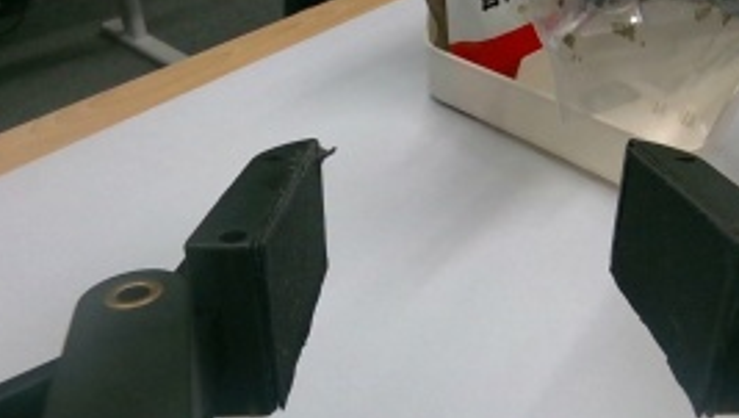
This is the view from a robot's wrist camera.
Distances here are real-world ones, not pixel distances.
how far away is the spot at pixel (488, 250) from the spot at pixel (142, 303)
Looks like 31 cm.
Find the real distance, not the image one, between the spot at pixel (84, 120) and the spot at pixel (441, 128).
Straight line: 27 cm.
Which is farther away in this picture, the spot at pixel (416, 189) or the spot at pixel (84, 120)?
The spot at pixel (84, 120) is more distant.
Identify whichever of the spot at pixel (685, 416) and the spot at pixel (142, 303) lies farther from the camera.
I'd go with the spot at pixel (685, 416).
